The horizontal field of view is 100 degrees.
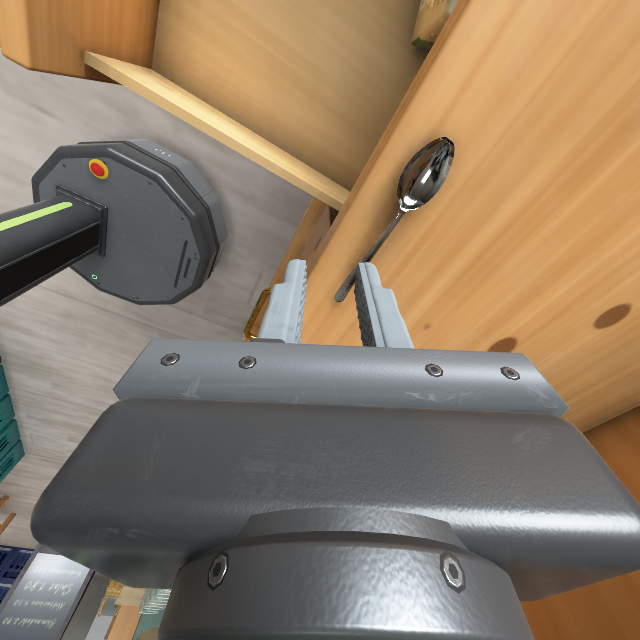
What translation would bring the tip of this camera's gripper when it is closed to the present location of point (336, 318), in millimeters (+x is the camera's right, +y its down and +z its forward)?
(9, 25, 99)

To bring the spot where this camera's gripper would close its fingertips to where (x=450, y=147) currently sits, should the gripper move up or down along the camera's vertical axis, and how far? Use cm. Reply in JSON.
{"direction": "up", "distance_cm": 8.2}

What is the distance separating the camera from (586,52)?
0.149 metres

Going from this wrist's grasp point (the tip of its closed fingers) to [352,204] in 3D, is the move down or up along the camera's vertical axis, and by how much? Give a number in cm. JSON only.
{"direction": "up", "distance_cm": 5.9}

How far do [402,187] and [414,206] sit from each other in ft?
0.051

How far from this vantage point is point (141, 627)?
2652mm

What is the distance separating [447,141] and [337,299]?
136mm

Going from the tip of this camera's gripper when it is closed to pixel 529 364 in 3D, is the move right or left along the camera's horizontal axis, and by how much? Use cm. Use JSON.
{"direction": "right", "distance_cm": 5.3}

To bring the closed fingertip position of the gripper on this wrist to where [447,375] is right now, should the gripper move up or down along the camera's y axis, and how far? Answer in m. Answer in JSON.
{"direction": "down", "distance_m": 0.041}

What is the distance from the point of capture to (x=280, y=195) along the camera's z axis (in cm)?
101.2

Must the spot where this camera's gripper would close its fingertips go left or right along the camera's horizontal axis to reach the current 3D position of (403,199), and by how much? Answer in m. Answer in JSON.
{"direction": "right", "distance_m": 0.052}

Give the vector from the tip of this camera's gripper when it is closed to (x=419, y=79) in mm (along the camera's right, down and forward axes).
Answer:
(54, -120, 2)

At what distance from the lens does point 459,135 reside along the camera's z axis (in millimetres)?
172

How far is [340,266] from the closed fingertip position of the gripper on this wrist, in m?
0.069

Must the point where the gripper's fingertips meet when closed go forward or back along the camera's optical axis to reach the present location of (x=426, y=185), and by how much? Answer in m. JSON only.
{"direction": "forward", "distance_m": 0.024}

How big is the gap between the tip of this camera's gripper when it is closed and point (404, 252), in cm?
9.0

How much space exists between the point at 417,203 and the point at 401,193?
1.4 centimetres

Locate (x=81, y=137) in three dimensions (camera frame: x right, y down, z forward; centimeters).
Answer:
(-80.7, -61.8, 90.8)

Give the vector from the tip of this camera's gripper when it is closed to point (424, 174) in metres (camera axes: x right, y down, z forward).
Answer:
(0.065, -0.073, 0.022)

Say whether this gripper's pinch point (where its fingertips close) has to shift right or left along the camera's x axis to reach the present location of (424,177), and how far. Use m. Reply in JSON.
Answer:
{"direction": "right", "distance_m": 0.065}
